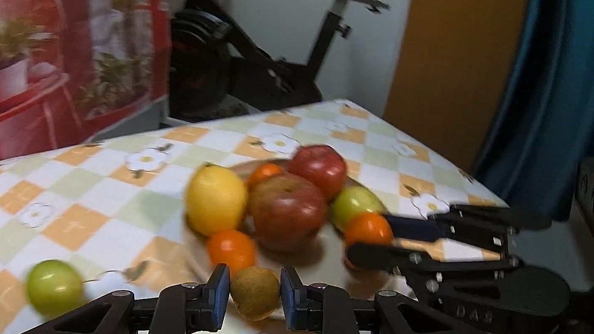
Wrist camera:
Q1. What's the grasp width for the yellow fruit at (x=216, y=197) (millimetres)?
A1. 49 millimetres.

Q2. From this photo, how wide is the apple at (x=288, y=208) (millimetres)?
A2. 58 millimetres.

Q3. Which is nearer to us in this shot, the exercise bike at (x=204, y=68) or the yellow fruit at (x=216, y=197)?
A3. The yellow fruit.

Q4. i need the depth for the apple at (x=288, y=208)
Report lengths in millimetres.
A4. 233 millimetres.

